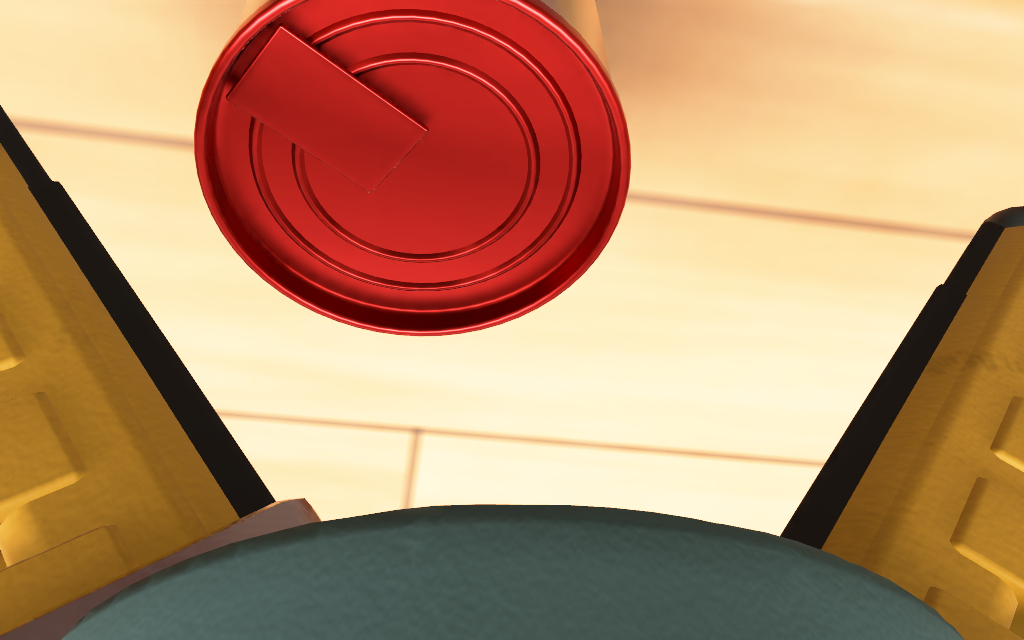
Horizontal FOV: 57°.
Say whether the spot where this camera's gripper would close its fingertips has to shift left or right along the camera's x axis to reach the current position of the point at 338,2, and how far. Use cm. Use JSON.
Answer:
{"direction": "left", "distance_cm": 2.1}

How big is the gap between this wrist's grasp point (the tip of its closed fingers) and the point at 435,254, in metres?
0.031

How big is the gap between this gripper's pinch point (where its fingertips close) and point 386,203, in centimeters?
3.0

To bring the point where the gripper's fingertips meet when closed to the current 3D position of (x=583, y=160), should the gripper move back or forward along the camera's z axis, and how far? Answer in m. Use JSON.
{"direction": "forward", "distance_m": 0.018}

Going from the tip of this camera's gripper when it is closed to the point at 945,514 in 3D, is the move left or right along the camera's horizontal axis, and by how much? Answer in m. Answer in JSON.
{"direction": "right", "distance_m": 0.036}

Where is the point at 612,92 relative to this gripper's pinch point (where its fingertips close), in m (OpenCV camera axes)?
(0.015, -0.021, 0.007)

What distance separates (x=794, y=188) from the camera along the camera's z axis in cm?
24.5

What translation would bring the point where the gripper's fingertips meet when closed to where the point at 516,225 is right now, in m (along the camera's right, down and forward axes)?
(0.002, -0.005, 0.026)

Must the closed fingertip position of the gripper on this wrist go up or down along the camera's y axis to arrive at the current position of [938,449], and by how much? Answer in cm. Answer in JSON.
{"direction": "down", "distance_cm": 2.1}

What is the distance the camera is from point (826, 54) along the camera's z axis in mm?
220

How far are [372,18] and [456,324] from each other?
5.2 centimetres

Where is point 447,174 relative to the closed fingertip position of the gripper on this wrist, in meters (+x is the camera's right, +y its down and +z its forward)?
(-0.008, -0.012, 0.019)

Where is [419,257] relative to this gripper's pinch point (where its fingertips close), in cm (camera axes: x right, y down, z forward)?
(-1.3, 0.0, 2.9)

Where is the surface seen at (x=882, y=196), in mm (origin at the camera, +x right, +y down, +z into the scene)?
(98, -33, 248)

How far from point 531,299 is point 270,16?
0.193 ft

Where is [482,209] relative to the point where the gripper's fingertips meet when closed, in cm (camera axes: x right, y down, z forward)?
(-0.3, -0.7, 2.4)

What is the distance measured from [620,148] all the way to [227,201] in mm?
58

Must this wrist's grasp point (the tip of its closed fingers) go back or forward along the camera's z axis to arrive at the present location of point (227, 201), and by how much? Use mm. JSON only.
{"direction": "forward", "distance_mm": 21}

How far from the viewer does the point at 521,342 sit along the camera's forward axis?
281 millimetres

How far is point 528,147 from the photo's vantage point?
134 millimetres
